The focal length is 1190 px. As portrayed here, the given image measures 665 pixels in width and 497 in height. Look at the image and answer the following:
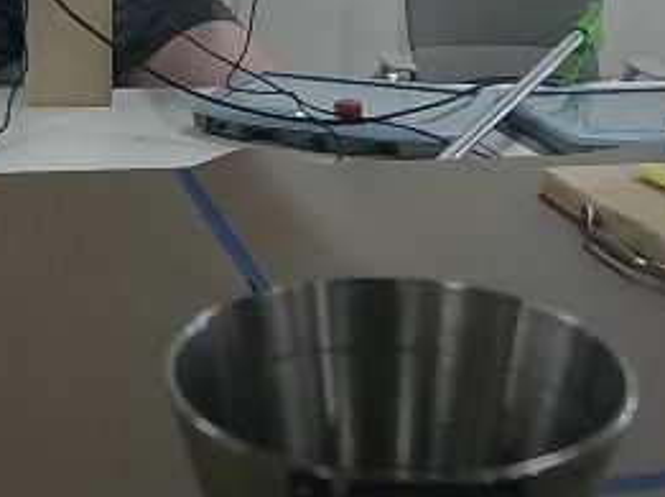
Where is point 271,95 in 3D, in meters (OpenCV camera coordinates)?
(-0.067, -0.167, 1.287)

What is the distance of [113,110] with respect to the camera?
1306mm

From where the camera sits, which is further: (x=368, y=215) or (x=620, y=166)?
(x=620, y=166)

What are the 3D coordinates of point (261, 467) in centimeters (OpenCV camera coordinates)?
(-1.0, 2.9, 16.1)

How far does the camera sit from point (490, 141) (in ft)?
4.04

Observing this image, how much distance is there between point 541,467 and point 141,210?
52.8cm

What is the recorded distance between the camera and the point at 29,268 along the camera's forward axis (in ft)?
1.89

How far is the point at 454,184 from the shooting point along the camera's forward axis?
0.75 metres

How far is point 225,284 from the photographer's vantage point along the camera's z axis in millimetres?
573

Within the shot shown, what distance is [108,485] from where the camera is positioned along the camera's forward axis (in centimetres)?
40.1

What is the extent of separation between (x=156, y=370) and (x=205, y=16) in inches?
46.53

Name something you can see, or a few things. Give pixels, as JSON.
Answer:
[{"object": "jigger", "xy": [403, 472]}]

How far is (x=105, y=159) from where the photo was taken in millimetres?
1129

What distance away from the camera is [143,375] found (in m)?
0.48

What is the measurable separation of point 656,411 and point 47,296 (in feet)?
0.89

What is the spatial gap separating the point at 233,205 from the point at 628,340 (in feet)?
0.81
